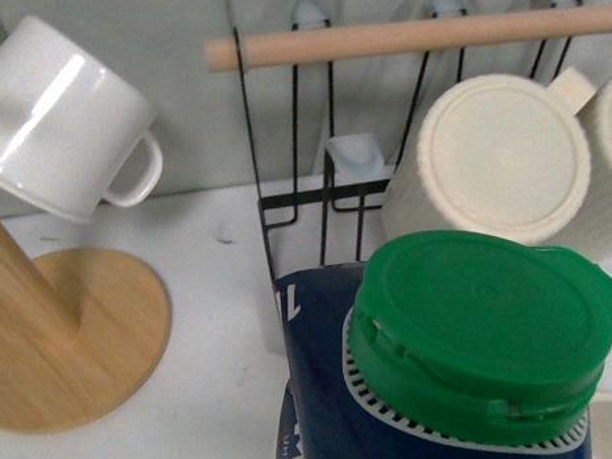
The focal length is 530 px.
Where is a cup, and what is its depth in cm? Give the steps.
Location: (46, 123)
Endpoints: (15, 195), (111, 71)
Span in pixels = √((111 − 15)² + (195 − 71)²) = 157 px
Actual span ≈ 6.6 cm
Distance from the camera = focal length × actual span / span in pixels = 530 × 6.6 / 157 = 22.3 cm
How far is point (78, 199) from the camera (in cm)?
23.9
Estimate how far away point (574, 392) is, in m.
0.07
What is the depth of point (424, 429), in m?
0.07
